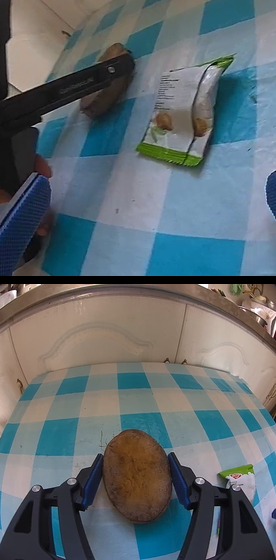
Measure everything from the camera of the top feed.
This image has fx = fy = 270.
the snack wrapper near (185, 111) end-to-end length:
6.8 centimeters
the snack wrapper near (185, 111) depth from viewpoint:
17.3 centimeters
